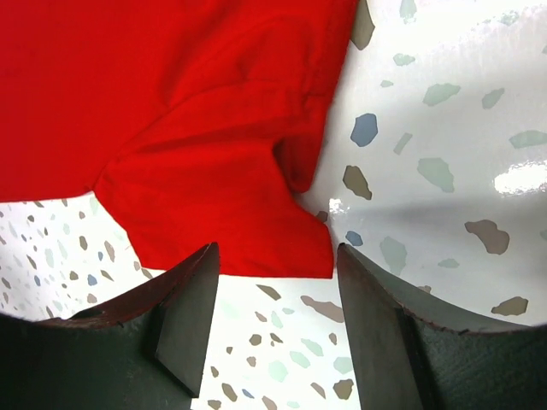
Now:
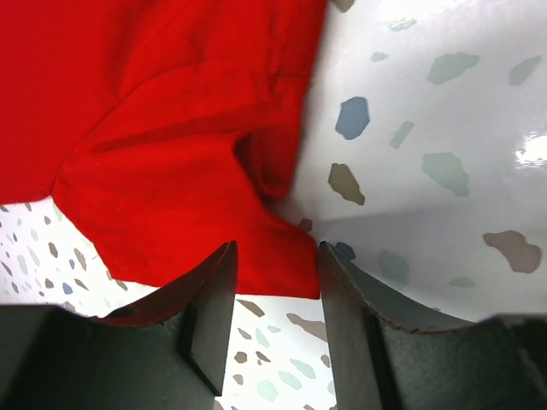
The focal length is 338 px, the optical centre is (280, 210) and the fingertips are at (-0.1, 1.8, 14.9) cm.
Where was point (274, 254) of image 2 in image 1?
[295, 240]
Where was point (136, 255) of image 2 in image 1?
[167, 245]
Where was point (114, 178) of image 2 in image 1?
[157, 175]
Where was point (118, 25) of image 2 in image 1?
[177, 50]
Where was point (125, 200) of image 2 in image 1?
[164, 195]
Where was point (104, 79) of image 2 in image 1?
[158, 92]
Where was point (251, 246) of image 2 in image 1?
[274, 234]
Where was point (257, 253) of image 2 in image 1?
[279, 240]
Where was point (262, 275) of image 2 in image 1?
[282, 260]
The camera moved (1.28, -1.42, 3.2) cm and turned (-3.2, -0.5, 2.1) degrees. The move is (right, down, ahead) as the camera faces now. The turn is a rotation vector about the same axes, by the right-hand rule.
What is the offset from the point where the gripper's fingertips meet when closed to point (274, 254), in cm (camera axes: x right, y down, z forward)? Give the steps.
Match in image 1: (295, 240)
Lens distortion: small
Without the rotation = (295, 240) rotated by (3.2, 0.5, -2.1) degrees = (299, 220)
Parallax in y = 220 - 254 = -34 px
Pixels from centre = 220 - 210 = 10 px
Depth = (focal length · move down - pixels from centre · move ahead) / parallax = (338 · (-1.42) - 10 · 3.2) / (-34) = (-479.96 - 32) / (-34) = -511.96 / (-34) = 15.1 cm
Right of the camera = (x - centre x) · depth / focal length = (274 - 280) · 15.1 / 338 = -0.3 cm
Down from the camera = (y - centre y) · depth / focal length = (254 - 210) · 15.1 / 338 = 2.0 cm
Offset = (right, down, depth) - fingertips = (-0.3, 2.0, 15.1) - (-0.1, 1.8, 14.9) = (-0.2, 0.2, 0.2) cm
Between the fingers? yes
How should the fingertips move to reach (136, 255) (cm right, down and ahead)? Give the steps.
Match in image 1: (167, 245)
Lens distortion: small
Without the rotation = (167, 245) rotated by (3.2, 0.5, -2.1) degrees = (172, 230)
Parallax in x = 172 - 136 = 36 px
Pixels from centre = 172 - 280 = -108 px
Depth = (focal length · move right - pixels from centre · move ahead) / parallax = (338 · 1.28 - (-108) · 3.2) / 36 = (432.64 - (-345.6)) / 36 = 778.24 / 36 = 21.6 cm
Right of the camera = (x - centre x) · depth / focal length = (136 - 280) · 21.6 / 338 = -9.2 cm
Down from the camera = (y - centre y) · depth / focal length = (255 - 210) · 21.6 / 338 = 2.9 cm
Offset = (right, down, depth) - fingertips = (-9.2, 2.9, 21.6) - (-0.1, 1.8, 14.9) = (-9.1, 1.1, 6.7) cm
Between the fingers? no
